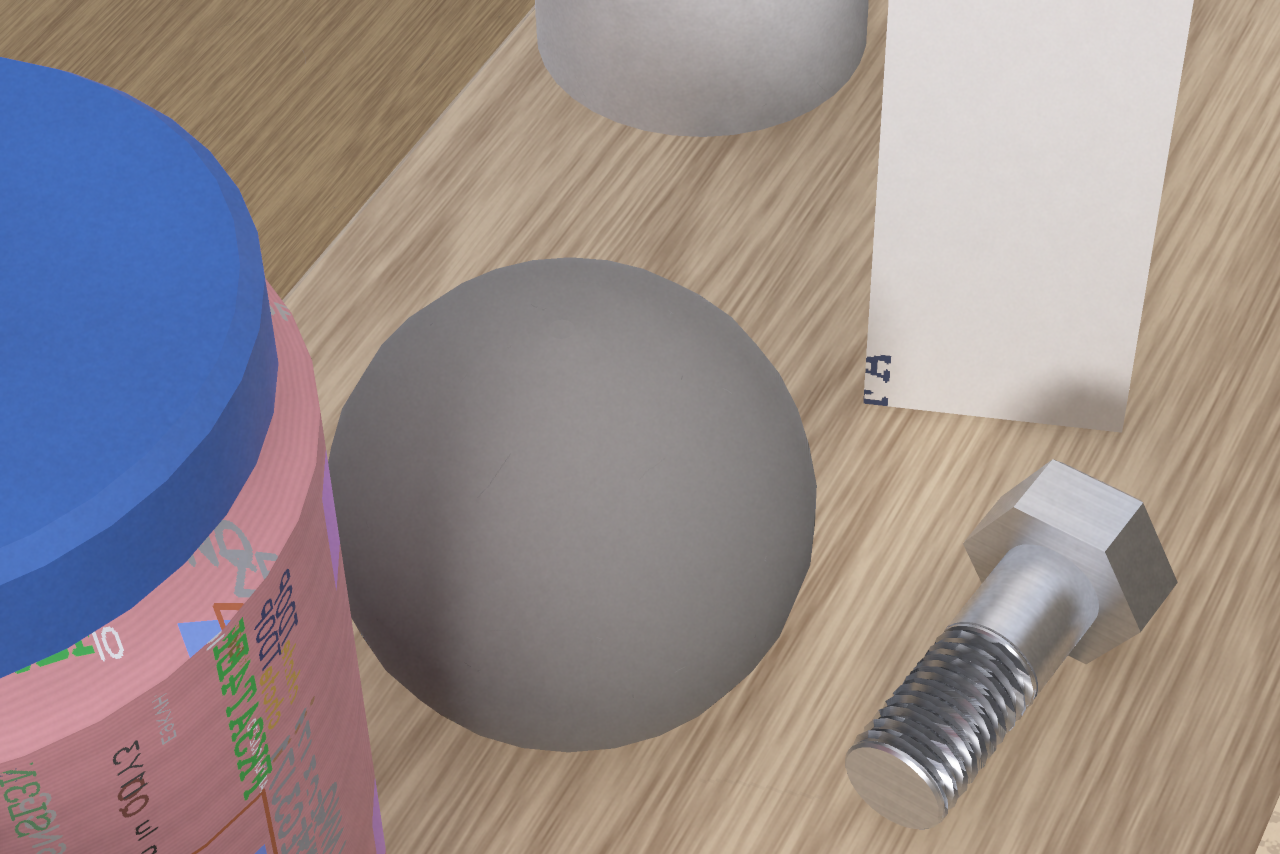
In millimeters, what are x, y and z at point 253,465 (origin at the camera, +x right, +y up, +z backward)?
(-35, -4, -247)

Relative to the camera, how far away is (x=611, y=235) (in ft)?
1.486

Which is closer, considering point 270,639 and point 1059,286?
point 270,639

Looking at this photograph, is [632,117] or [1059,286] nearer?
[1059,286]

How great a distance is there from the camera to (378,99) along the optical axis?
1.617 metres

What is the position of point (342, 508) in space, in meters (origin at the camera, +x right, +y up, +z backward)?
(-0.039, -0.011, -0.351)

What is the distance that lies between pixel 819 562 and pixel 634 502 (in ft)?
0.244

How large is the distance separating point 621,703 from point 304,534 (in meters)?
0.099

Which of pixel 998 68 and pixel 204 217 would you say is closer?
pixel 204 217

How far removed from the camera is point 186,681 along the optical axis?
24.2 centimetres

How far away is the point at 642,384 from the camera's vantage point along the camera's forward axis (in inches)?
13.36

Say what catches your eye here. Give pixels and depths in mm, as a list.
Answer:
- ball (571, 504): 334 mm

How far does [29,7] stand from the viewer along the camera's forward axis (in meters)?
1.684

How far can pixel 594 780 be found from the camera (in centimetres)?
37.7

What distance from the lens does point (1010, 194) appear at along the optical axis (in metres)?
0.388

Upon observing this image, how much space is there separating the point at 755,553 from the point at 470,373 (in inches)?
1.69

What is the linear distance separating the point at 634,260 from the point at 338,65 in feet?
4.002

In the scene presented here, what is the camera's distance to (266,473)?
9.90 inches
